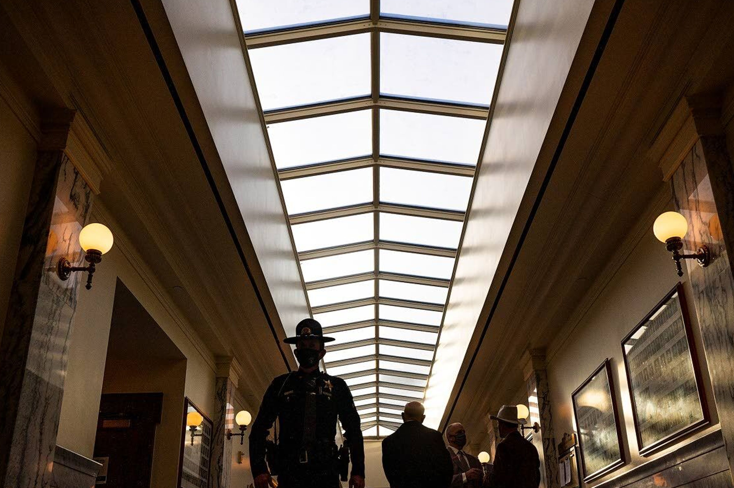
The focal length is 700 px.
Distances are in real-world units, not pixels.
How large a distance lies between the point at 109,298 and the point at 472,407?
11.3 m

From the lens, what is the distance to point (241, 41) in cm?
786

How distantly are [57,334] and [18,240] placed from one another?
77cm

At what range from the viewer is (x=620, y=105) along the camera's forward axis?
584 cm

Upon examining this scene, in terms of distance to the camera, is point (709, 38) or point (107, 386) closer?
point (709, 38)

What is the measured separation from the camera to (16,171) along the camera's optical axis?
5173 mm

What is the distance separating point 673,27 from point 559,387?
717cm

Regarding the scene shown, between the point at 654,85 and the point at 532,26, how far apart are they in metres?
1.81

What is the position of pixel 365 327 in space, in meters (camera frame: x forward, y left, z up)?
(17.24, 0.04, -2.06)

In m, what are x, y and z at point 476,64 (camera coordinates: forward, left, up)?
(8.63, -1.35, 2.21)

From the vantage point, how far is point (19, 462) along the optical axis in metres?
4.71

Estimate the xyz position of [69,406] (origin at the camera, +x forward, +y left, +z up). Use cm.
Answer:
(626, 264, -144)

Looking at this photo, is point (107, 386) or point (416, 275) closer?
point (107, 386)

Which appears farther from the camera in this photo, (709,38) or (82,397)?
(82,397)

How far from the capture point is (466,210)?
11718mm

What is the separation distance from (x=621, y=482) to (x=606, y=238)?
108 inches

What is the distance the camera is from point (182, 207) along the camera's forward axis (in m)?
7.43

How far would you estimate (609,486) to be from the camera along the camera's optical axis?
826cm

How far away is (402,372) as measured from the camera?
20119mm

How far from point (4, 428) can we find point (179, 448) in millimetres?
4941

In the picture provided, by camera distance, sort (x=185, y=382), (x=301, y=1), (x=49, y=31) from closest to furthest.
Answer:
(x=49, y=31) → (x=301, y=1) → (x=185, y=382)

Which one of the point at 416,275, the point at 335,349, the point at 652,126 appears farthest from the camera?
the point at 335,349

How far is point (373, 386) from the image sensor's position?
854 inches
